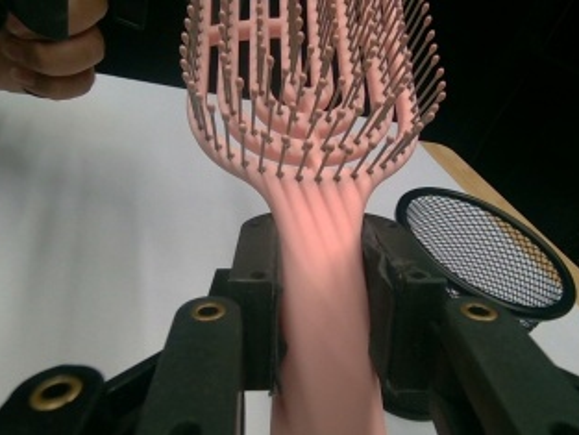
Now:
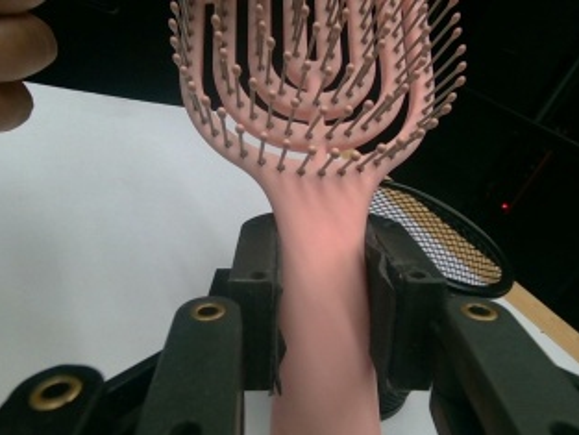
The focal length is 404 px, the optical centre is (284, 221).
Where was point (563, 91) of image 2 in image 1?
out of view
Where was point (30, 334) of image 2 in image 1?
[136, 294]
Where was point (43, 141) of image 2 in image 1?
[160, 134]
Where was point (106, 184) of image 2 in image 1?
[206, 174]
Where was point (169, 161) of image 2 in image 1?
hidden
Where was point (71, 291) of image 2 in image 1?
[169, 264]
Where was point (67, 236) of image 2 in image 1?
[171, 217]
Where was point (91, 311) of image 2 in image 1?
[183, 283]
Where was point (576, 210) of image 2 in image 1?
out of view
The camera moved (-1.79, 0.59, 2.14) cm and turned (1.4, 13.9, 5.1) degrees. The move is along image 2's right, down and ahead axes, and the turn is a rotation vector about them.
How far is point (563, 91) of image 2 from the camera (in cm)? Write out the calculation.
Same point in image 1: out of view, so can't triangulate
Depth ≈ 153.5 cm
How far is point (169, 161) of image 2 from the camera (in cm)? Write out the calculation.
Same point in image 1: hidden, so can't triangulate
Depth ≈ 37.0 cm
